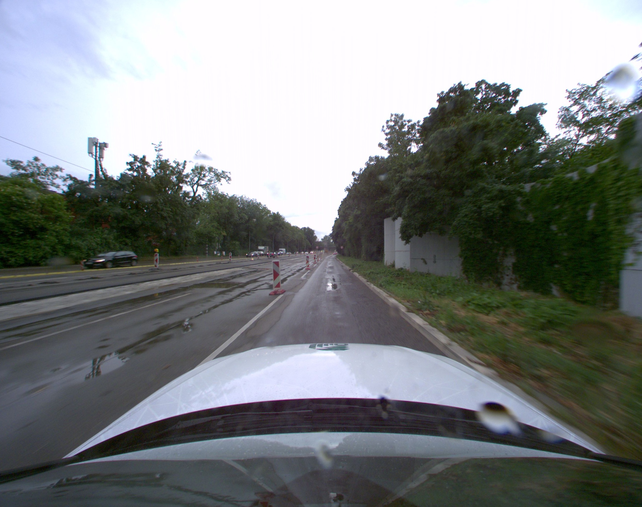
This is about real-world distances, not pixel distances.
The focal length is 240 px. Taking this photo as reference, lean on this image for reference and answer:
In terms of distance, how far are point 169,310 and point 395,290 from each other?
22.6 ft

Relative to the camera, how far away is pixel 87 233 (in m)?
23.3

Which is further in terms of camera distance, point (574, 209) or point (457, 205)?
point (457, 205)

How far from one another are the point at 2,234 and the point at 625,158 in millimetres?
32346

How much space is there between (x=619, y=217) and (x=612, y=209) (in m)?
0.38

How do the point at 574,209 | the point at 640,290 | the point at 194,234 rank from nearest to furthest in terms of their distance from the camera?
the point at 640,290, the point at 574,209, the point at 194,234

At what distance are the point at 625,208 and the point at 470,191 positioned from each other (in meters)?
5.15

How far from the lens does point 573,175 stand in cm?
791

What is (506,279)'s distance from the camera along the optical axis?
31.7ft

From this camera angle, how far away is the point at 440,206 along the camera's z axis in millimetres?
10206

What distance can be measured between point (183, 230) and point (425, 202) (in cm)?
3666

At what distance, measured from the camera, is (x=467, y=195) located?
9636 mm

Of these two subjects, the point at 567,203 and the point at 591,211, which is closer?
the point at 591,211

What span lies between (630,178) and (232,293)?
10.9 metres

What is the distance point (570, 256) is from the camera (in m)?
7.76

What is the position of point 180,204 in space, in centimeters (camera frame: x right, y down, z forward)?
(-2013, -649, 3330)

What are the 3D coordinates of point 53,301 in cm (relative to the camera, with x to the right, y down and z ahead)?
(-842, 153, 745)

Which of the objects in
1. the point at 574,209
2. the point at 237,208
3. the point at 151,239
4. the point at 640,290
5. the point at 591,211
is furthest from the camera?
the point at 237,208

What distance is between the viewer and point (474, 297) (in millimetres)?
5993

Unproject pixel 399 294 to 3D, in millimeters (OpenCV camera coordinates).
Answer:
(2358, 1347, 7669)

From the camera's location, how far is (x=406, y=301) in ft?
22.7

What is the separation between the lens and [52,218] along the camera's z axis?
74.0 ft

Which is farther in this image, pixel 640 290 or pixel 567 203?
pixel 567 203
